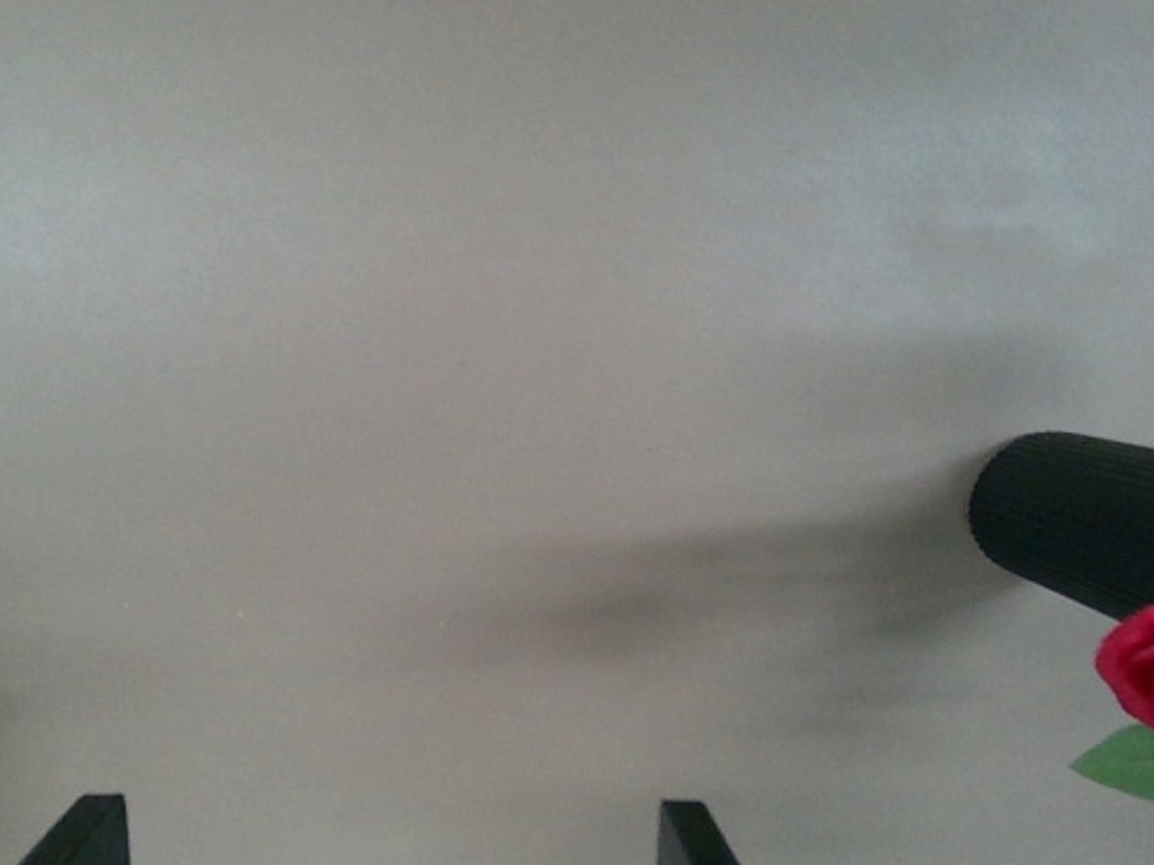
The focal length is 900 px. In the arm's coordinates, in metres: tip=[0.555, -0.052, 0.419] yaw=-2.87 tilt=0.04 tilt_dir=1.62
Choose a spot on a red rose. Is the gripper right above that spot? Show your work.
Red rose: at (1152, 666)
Going straight down, the gripper lands at: (444, 483)
Offset right in the image ≈ 0.194 m
Offset up in the image ≈ 0.000 m
Image right, in the arm's axes = (cos(yaw), sin(yaw)) = (cos(-2.87), sin(-2.87)) = (-0.963, -0.268)
Image up, in the arm's axes = (-sin(yaw), cos(yaw)) = (0.268, -0.963)
Move = offset right × image right + offset up × image up = 0.194 × (-0.963, -0.268) + 0.000 × (0.268, -0.963) = (-0.187, -0.052) m
New position = tip + move = (0.555, -0.052) + (-0.187, -0.052) = (0.368, -0.104) m
Length of the move = √((-0.187)² + (-0.052)²) = 0.194 m
Lined up (within 0.02 m)? 0.194 ≥ 0.02, so no
